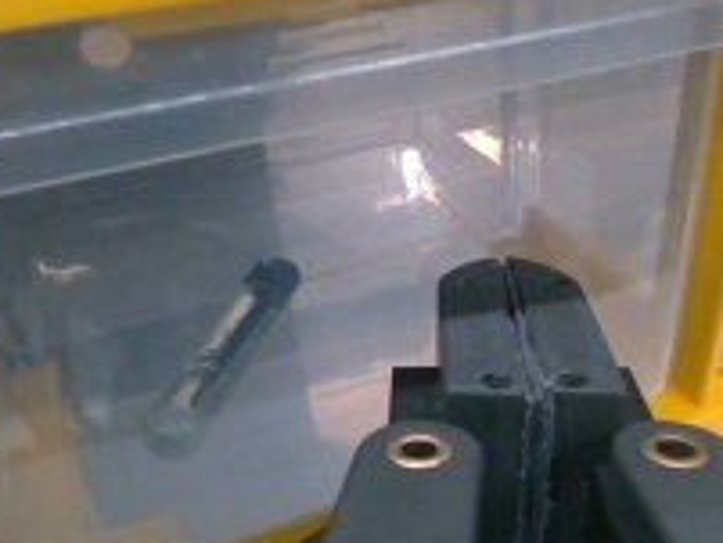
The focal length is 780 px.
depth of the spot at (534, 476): 8.4 centimetres
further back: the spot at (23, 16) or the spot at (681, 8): the spot at (681, 8)
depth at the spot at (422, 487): 6.9 centimetres
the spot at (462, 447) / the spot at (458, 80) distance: 3.7 centimetres
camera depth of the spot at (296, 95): 7.5 centimetres
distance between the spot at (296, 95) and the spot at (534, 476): 4.7 centimetres
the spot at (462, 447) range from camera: 7.5 centimetres
